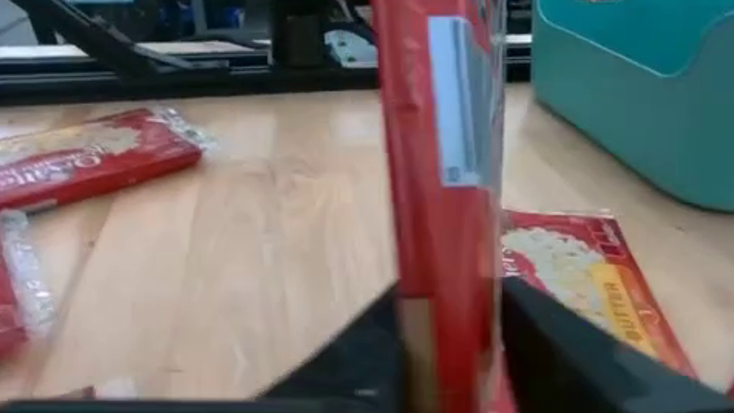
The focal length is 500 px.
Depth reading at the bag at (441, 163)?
About 71 millimeters from the camera.
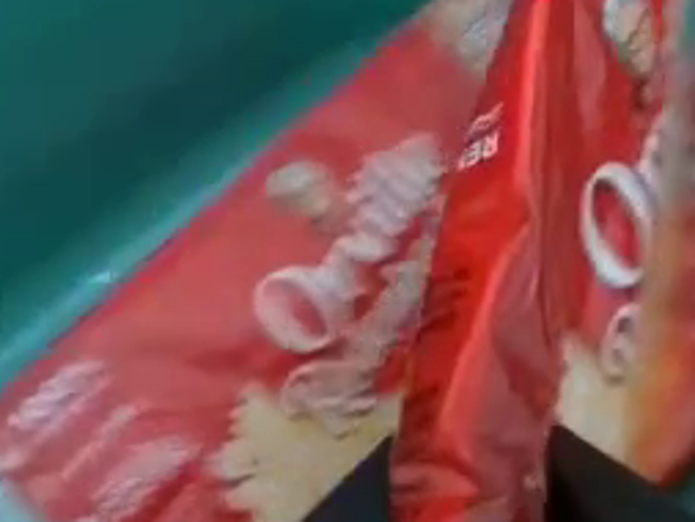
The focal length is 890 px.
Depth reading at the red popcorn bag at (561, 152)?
About 98 millimeters from the camera.
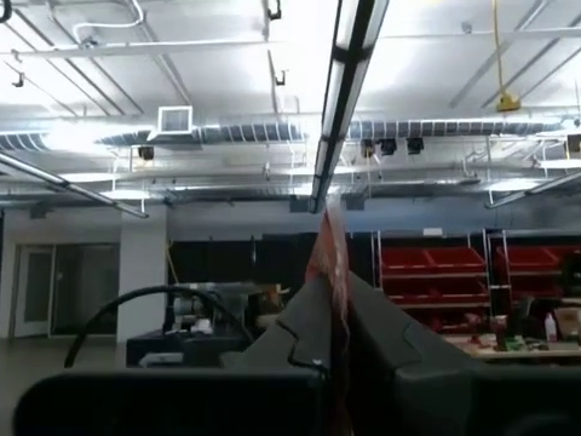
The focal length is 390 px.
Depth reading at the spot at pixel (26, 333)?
About 4539 millimeters from the camera.
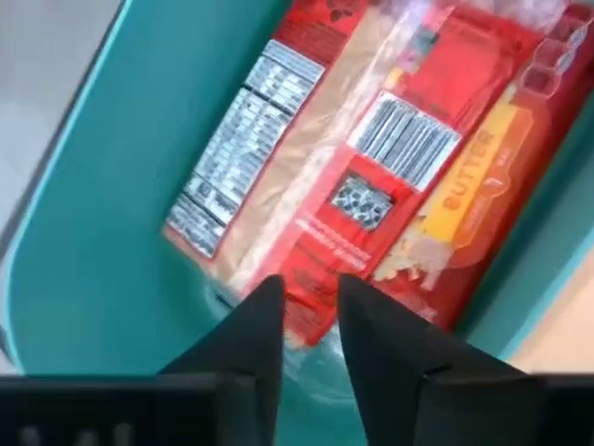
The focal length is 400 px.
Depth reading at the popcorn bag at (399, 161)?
About 171 millimeters from the camera.
